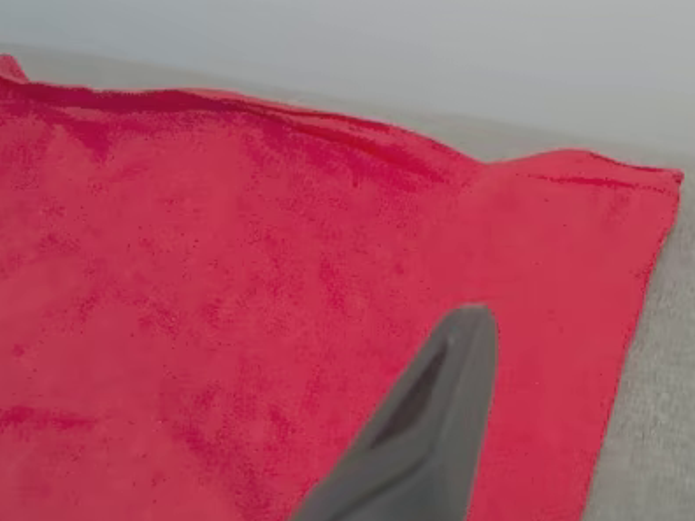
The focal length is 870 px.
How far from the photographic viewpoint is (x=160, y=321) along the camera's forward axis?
347 millimetres

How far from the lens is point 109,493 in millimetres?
295

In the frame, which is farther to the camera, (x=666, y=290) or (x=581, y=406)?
(x=666, y=290)

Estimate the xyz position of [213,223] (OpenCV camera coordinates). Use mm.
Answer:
(-50, -15, 381)

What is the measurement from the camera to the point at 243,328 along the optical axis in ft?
1.112

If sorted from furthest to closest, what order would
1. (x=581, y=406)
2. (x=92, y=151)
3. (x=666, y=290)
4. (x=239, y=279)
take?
1. (x=92, y=151)
2. (x=239, y=279)
3. (x=666, y=290)
4. (x=581, y=406)

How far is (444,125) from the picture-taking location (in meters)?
0.456

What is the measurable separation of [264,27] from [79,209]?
345 mm

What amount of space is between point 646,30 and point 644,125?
0.076 m

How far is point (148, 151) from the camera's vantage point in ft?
1.364

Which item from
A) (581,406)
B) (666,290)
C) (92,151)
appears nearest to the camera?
(581,406)

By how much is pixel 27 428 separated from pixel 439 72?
42.0 centimetres

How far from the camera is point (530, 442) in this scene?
275 mm

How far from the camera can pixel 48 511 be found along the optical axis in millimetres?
296

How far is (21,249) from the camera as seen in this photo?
1.260 ft

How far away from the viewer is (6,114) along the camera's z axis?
1.442ft

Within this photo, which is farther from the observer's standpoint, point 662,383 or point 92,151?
point 92,151

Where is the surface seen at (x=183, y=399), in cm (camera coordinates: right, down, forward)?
(-5.0, 4.5, 31.8)

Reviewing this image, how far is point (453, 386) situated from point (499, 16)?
21.41 inches

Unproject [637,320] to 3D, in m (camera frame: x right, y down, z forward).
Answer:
(0.104, 0.022, 0.309)

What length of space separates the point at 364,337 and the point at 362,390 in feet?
0.080

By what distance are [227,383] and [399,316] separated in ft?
0.198
